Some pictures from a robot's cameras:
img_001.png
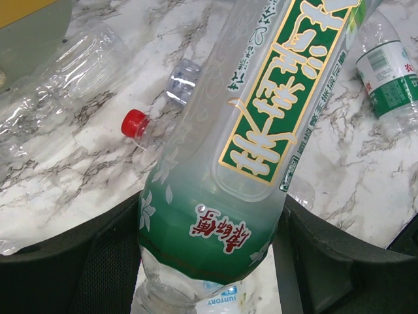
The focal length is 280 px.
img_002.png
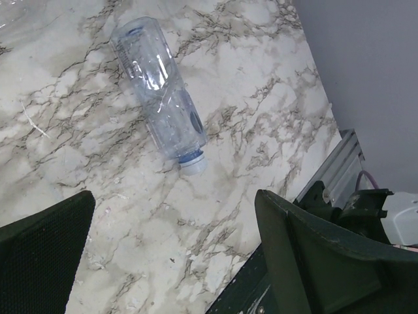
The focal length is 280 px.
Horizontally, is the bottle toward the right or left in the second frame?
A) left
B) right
A)
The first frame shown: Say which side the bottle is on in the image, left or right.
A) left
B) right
B)
